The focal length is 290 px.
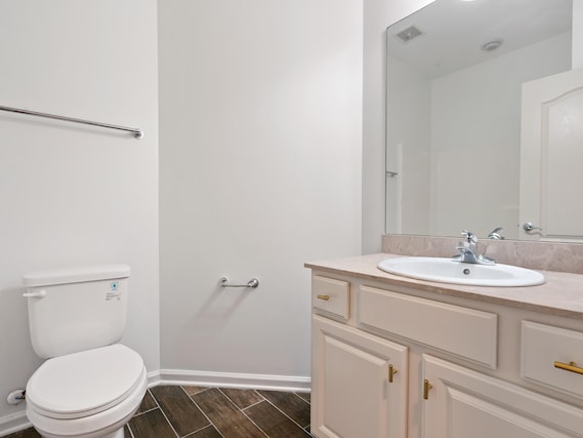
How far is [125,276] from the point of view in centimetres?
144

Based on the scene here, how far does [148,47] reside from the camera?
1.72 metres

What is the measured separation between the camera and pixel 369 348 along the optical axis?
1015mm

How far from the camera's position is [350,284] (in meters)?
1.10

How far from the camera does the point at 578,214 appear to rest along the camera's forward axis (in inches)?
40.2

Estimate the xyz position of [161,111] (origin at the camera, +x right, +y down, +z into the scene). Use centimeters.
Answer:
(-79, -65, 175)

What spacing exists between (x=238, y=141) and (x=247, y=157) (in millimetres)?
111

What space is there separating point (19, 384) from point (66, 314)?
18.8 inches

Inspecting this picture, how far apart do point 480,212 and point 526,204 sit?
0.56ft

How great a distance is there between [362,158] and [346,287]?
2.89ft

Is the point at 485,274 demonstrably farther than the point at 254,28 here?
No

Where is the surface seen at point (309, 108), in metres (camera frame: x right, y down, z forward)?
(0.11, -0.64, 1.65)

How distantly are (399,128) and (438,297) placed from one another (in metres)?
1.03

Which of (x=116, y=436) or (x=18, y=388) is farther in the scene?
(x=18, y=388)

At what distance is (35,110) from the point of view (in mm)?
1415

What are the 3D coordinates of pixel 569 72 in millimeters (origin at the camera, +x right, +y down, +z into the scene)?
(1018, -537, 1040)

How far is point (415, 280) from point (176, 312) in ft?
4.74

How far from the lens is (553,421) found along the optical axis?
0.64 metres

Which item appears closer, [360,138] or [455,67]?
[455,67]

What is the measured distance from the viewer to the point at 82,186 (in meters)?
1.53

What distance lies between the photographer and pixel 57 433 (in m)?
0.91

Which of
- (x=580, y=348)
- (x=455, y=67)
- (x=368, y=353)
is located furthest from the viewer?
(x=455, y=67)

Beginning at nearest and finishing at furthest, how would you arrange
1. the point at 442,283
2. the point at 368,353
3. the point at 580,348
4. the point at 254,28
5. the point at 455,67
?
the point at 580,348 → the point at 442,283 → the point at 368,353 → the point at 455,67 → the point at 254,28
